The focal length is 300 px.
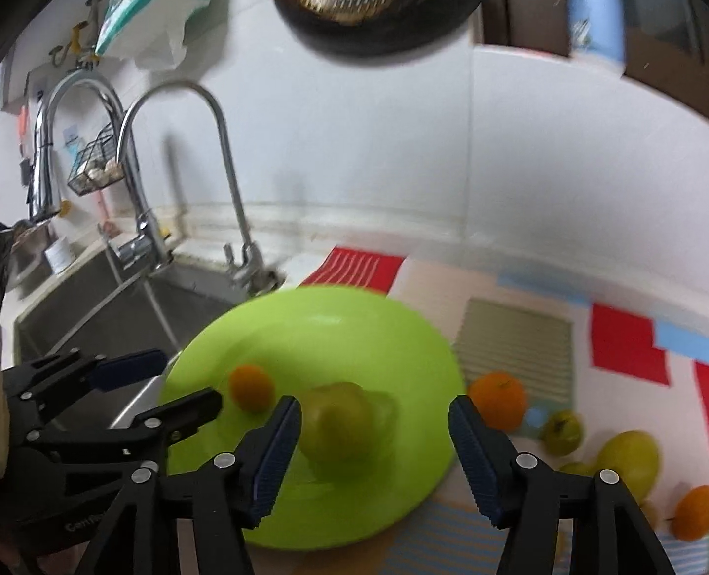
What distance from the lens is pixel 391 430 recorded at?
17.2 cm

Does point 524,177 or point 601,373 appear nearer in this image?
point 601,373

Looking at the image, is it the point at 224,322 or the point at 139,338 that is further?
the point at 139,338

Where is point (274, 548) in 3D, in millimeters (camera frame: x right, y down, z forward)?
(-44, 129, 107)

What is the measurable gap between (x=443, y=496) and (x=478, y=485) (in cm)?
9.0

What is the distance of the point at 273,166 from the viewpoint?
0.376 meters

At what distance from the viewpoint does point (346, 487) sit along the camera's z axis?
0.467 feet

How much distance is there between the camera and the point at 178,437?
108mm

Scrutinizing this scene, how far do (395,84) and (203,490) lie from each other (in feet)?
1.080

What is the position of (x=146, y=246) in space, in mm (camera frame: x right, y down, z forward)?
(-362, -81, 436)

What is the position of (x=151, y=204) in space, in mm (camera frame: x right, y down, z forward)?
(-469, -203, 573)

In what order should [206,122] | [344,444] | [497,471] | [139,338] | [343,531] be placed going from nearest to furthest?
[497,471], [343,531], [344,444], [139,338], [206,122]

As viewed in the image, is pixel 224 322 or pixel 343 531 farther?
pixel 224 322

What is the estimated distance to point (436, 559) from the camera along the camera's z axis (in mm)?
106

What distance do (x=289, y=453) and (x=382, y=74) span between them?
32.0 centimetres

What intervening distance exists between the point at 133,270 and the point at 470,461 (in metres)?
0.639

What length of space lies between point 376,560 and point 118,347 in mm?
391

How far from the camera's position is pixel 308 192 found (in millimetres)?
375

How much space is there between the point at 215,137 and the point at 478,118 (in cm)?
36.4

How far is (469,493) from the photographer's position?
13.6cm

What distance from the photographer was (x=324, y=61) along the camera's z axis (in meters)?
0.265

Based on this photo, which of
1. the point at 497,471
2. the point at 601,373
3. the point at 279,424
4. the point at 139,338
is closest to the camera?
the point at 497,471

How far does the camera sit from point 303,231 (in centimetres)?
39.3
